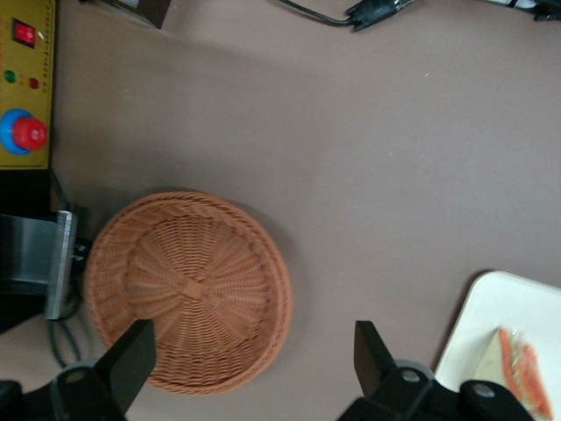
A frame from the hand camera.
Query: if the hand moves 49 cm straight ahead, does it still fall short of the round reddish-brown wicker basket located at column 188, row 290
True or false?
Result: false
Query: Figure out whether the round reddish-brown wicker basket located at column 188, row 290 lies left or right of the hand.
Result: left
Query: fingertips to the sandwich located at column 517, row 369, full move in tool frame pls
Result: 31.6 cm to the right, 19.0 cm down, 24.2 cm forward
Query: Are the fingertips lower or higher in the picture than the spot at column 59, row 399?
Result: higher
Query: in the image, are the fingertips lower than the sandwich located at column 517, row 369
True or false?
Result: false
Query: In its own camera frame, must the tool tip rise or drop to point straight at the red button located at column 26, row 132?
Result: up
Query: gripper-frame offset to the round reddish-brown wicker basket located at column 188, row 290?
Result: 12.4 cm to the left, 11.3 cm down, 32.2 cm forward
